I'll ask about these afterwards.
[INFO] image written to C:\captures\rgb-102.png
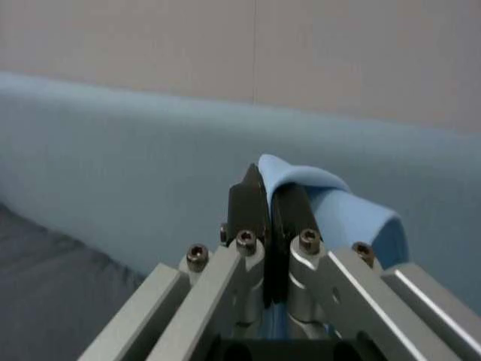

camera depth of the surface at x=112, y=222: 718 millimeters
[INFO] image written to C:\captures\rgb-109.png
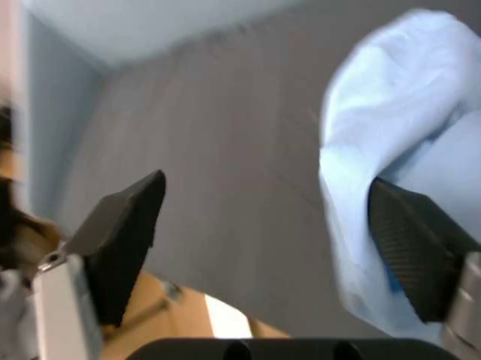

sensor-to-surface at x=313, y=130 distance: 460 millimeters
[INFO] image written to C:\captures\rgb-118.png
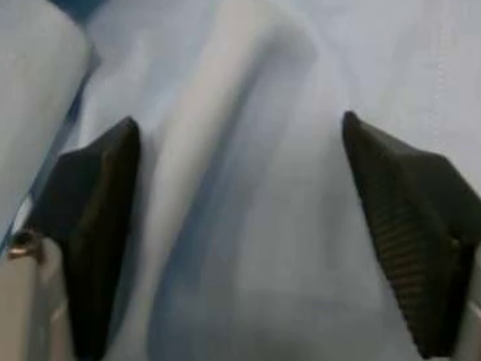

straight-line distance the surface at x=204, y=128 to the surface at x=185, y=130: 6 millimeters
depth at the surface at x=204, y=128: 145 millimeters
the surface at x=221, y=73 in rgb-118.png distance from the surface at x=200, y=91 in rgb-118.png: 9 millimeters
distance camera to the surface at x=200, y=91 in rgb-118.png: 147 millimeters
